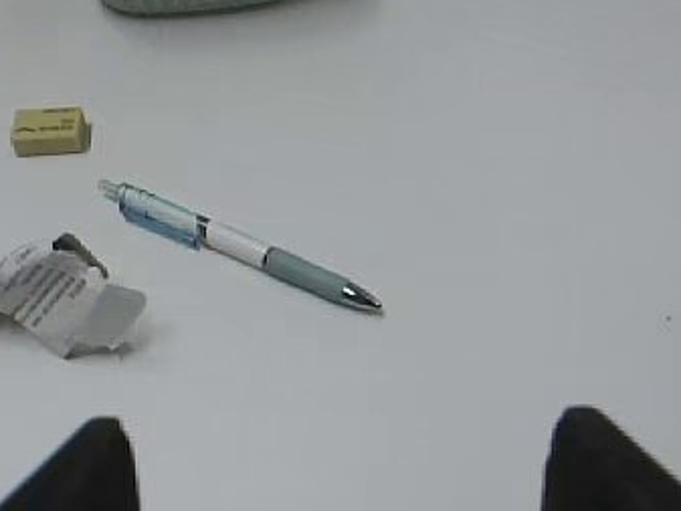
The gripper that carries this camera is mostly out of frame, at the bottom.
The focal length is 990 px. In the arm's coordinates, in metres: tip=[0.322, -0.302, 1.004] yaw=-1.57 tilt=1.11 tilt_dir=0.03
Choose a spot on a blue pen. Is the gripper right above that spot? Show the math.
Blue pen: at (239, 245)
Where the gripper would land: below the image
Error right in the image ≈ -0.053 m
Error up in the image ≈ 0.229 m
Image right, in the arm's axes = (cos(yaw), sin(yaw)) = (cos(-1.57), sin(-1.57)) = (0.001, -1.000)
Image up, in the arm's axes = (-sin(yaw), cos(yaw)) = (1.000, 0.001)
Move = error right * image right + error up * image up = -0.053 * (0.001, -1.000) + 0.229 * (1.000, 0.001) = (0.229, 0.053) m
Target = tip + move = (0.322, -0.302) + (0.229, 0.053) = (0.551, -0.249) m
Distance to move = sqrt(0.229^2 + 0.053^2) = 0.235 m
Lined up (within 0.02 m)? 0.235 >= 0.02, so no
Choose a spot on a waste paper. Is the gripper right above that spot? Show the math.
Waste paper: at (29, 291)
Where the gripper would land: below the image
Error right in the image ≈ -0.130 m
Error up in the image ≈ 0.189 m
Image right, in the arm's axes = (cos(yaw), sin(yaw)) = (cos(-1.57), sin(-1.57)) = (0.001, -1.000)
Image up, in the arm's axes = (-sin(yaw), cos(yaw)) = (1.000, 0.001)
Move = error right * image right + error up * image up = -0.130 * (0.001, -1.000) + 0.189 * (1.000, 0.001) = (0.189, 0.130) m
Target = tip + move = (0.322, -0.302) + (0.189, 0.130) = (0.511, -0.172) m
Distance to move = sqrt(0.189^2 + 0.130^2) = 0.229 m
Lined up (within 0.02 m)? 0.229 >= 0.02, so no
